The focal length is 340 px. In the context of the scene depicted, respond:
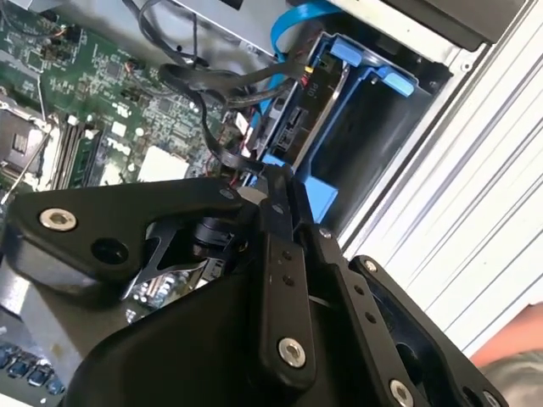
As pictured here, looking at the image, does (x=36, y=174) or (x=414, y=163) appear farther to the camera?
(x=36, y=174)

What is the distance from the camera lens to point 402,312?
0.104 metres

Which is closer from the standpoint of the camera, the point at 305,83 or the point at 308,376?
the point at 308,376

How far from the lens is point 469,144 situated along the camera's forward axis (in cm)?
32.9

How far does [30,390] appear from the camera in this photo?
0.326 m

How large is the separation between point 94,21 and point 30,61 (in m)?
0.079

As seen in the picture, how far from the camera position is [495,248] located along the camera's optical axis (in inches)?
14.44

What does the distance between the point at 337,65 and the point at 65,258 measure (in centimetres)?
16.3

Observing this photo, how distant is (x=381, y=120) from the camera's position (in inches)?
9.74

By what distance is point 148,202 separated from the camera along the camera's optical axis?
3.60 inches

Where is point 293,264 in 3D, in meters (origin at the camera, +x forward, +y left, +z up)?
(0.095, -0.006, -0.017)

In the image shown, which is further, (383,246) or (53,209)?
(383,246)

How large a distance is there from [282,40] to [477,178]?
25.2 centimetres

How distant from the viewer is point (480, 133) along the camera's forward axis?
0.324 meters

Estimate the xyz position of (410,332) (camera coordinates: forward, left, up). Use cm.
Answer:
(10.0, -4.2, -3.9)

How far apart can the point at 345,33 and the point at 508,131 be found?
238mm

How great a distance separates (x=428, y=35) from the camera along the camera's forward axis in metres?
0.157

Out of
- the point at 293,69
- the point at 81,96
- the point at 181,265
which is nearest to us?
the point at 181,265

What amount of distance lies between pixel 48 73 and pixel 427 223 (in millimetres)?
426

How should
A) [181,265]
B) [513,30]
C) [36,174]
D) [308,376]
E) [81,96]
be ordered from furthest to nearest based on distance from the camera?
[36,174] > [81,96] > [513,30] > [181,265] > [308,376]

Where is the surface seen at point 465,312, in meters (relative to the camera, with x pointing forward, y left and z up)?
(0.405, -0.237, -0.134)

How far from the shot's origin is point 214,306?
0.257 feet
